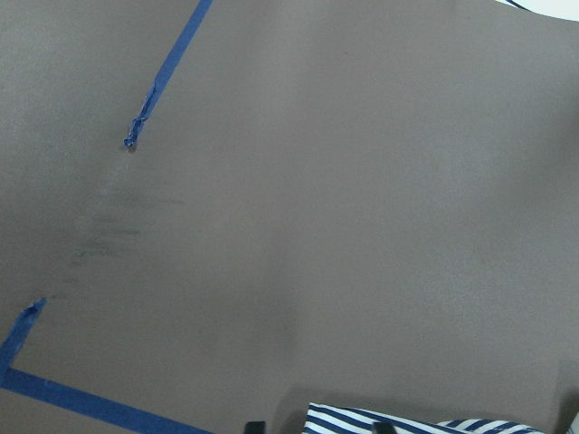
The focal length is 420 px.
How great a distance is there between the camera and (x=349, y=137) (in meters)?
0.300

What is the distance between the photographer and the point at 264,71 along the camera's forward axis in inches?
12.50

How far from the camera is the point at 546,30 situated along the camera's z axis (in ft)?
1.215

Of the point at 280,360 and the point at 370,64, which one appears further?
the point at 370,64

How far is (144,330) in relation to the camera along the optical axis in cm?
23.1

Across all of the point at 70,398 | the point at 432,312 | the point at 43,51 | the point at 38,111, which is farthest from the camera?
the point at 43,51

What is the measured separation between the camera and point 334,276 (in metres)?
0.255

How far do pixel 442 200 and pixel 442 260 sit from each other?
44 millimetres

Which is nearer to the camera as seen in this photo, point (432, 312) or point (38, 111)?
point (432, 312)

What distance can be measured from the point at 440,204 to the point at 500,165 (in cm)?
6.1

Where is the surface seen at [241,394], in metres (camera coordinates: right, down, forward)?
(-0.026, 0.093, 0.223)

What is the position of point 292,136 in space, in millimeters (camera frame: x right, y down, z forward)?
(2, -59, 295)

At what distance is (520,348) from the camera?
9.72 inches

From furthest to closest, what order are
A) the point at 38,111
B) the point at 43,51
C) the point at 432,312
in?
the point at 43,51
the point at 38,111
the point at 432,312

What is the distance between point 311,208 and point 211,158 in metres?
0.075

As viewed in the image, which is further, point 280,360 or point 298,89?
point 298,89

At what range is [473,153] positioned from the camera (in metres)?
0.305

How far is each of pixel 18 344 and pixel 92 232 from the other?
0.071 m

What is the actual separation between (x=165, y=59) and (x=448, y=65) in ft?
0.730

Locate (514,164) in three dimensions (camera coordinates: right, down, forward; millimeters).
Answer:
(162, -40, 305)

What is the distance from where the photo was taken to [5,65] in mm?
297

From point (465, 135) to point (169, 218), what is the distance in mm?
219

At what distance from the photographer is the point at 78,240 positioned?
0.815 feet
